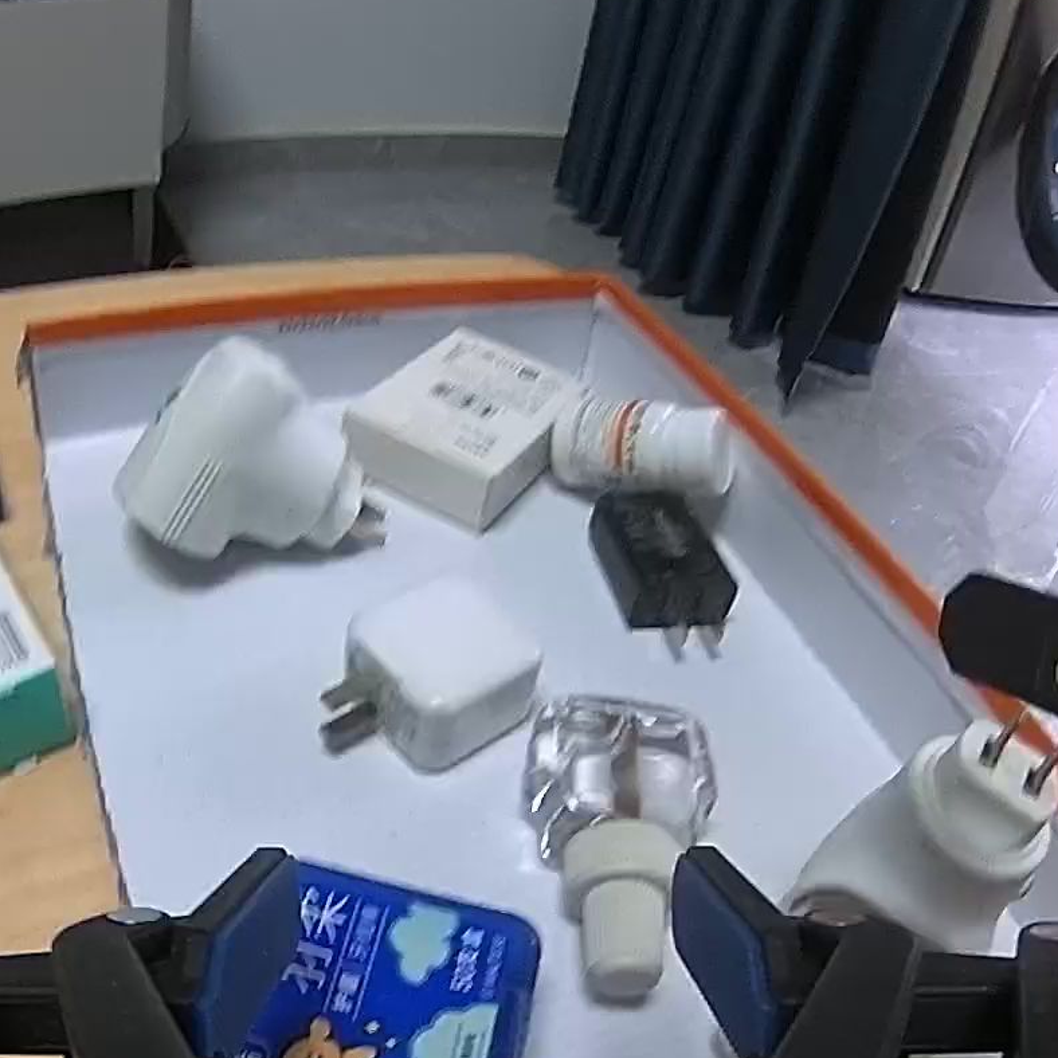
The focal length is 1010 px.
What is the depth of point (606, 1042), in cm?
21.9
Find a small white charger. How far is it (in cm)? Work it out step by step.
Pixel: (445, 677)
Endpoints: (356, 616), (518, 726)
Size in pixels = √((518 - 356)² + (726 - 616)²) = 196 px
Real size ≈ 5.3 cm
Depth = focal length × real size / size in pixels = 1010 × 5.3 / 196 = 27.3 cm
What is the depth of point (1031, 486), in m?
1.271
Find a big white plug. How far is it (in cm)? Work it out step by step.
Pixel: (238, 463)
Endpoints: (189, 559), (309, 400)
Size in pixels = √((309 - 189)² + (559 - 400)²) = 199 px
Real size ≈ 5.8 cm
Depth = focal length × real size / size in pixels = 1010 × 5.8 / 199 = 29.4 cm
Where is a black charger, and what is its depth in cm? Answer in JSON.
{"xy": [659, 561], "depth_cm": 31.1}
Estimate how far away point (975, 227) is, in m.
1.535
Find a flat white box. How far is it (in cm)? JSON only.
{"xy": [459, 423], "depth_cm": 33.4}
